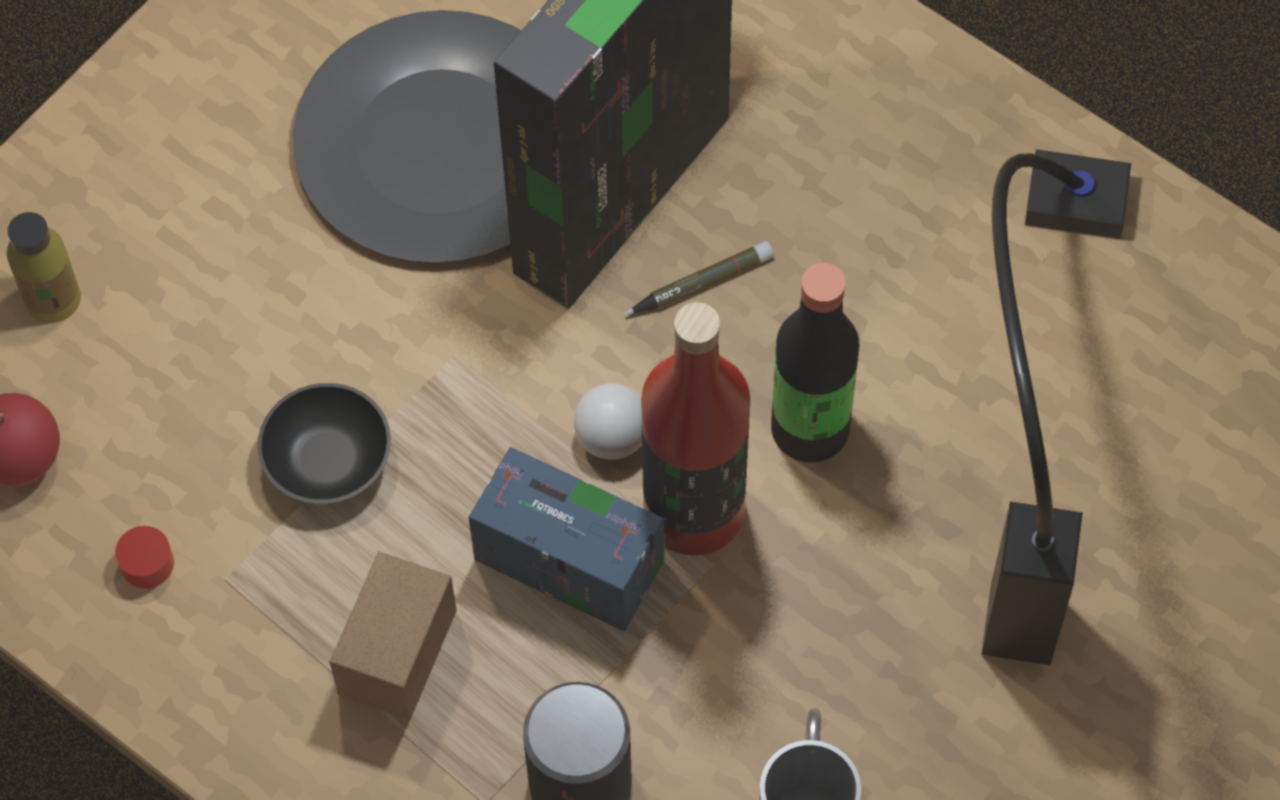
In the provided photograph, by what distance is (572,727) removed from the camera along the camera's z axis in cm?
220.3

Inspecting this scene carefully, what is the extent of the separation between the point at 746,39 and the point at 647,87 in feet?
0.85

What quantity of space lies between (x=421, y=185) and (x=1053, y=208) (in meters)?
0.49

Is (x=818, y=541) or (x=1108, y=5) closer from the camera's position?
(x=818, y=541)

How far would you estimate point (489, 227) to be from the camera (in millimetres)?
2489

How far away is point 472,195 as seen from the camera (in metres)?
2.51

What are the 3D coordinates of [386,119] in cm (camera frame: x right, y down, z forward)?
(-20.1, -22.2, 254.1)

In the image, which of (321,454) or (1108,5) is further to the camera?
(1108,5)

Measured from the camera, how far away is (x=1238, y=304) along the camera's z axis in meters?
2.47

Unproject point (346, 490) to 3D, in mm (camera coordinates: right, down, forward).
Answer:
(-219, 67, 2391)

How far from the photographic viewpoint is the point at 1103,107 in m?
3.34

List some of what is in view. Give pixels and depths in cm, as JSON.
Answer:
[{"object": "cylinder", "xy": [144, 557], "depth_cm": 235.5}]

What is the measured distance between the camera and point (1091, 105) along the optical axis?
3.34 m

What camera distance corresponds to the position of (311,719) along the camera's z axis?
2.32 meters

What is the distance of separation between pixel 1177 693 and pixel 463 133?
709mm

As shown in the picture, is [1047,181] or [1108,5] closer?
[1047,181]

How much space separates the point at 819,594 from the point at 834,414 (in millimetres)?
134

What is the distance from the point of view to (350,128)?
2535 millimetres
